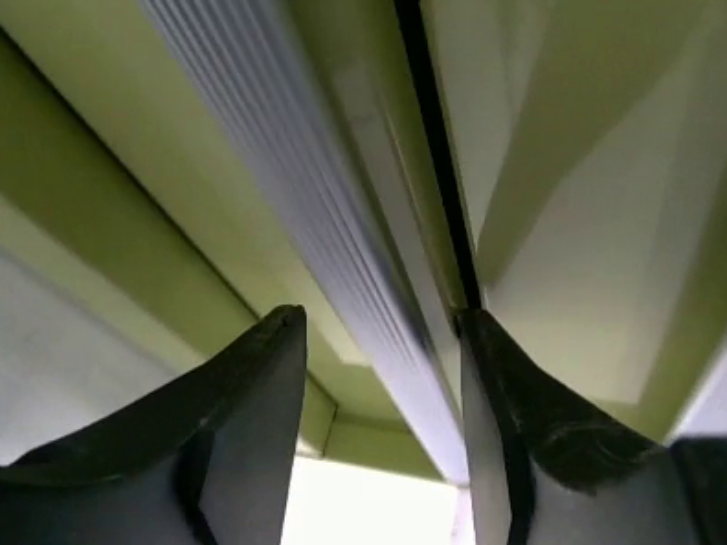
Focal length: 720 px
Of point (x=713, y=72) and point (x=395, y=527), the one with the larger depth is point (x=395, y=527).
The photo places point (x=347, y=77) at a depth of 7.8 cm.
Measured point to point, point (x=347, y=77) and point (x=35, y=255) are 8.6 cm apart.
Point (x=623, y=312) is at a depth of 13.3 cm.
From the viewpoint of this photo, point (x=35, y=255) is 13.7 cm away.
